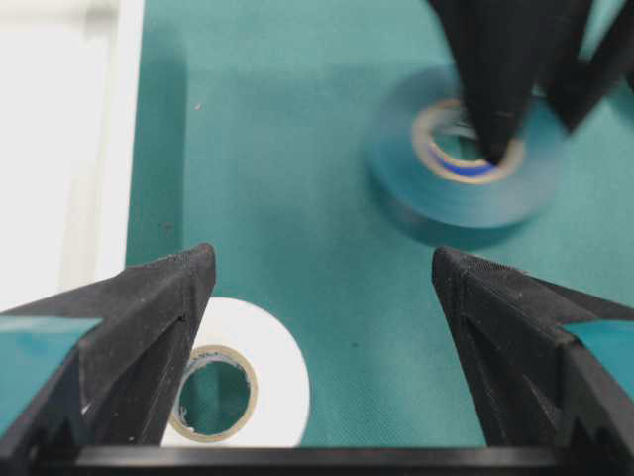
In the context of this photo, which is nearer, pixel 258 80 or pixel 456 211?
pixel 456 211

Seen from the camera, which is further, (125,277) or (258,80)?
(258,80)

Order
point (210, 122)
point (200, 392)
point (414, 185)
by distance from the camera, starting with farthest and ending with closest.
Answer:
1. point (210, 122)
2. point (414, 185)
3. point (200, 392)

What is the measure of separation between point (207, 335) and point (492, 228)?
0.445 ft

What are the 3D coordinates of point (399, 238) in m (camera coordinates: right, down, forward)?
(0.042, 0.002, 0.285)

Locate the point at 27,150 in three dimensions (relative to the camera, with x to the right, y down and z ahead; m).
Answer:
(-0.134, -0.040, 0.302)

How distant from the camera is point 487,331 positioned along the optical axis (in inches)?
4.92

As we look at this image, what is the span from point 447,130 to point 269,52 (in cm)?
10.0

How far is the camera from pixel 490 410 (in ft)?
0.42

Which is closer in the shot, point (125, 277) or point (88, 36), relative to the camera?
point (125, 277)

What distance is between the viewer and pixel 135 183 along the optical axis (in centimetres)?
29.6

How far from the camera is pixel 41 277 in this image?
276 millimetres

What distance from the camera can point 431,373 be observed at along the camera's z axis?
0.26 metres

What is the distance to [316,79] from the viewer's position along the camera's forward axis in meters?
0.32

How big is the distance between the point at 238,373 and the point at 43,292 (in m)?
0.09

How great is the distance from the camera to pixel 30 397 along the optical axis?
0.293 feet

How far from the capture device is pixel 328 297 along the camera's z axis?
0.899 ft

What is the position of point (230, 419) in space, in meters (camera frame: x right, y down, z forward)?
(-0.031, 0.075, 0.253)

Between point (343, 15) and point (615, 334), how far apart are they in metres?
0.28

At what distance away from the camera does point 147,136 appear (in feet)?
1.01

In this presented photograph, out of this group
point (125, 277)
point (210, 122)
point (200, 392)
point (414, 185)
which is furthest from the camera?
point (210, 122)

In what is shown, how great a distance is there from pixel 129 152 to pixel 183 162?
48 millimetres

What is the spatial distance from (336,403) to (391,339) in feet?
0.12
